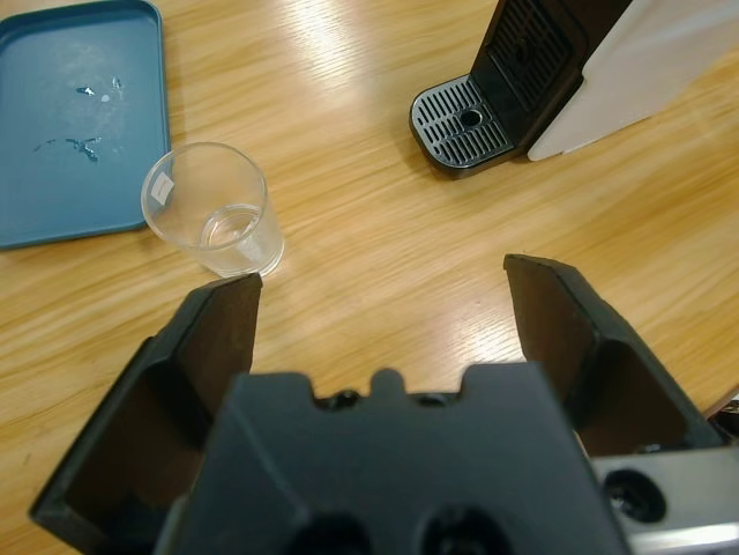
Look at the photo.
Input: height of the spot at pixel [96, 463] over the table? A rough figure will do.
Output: Measured up from the table, the spot at pixel [96, 463] is at 214 millimeters.
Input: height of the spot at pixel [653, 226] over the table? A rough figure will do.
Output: Measured up from the table, the spot at pixel [653, 226] is at 0 millimeters.
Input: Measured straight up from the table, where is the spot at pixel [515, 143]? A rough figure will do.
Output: The spot at pixel [515, 143] is 27 millimeters above the table.
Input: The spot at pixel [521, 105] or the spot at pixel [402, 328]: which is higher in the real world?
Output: The one that's higher is the spot at pixel [521, 105].
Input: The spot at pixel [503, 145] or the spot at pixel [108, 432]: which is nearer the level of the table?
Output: The one that's lower is the spot at pixel [503, 145].
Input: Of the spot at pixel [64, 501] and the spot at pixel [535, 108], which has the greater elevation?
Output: Of the spot at pixel [64, 501] and the spot at pixel [535, 108], the spot at pixel [64, 501] is higher.
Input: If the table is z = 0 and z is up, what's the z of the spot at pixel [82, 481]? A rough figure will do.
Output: The spot at pixel [82, 481] is 217 millimeters above the table.
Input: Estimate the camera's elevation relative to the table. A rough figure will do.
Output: The camera is 281 millimeters above the table.
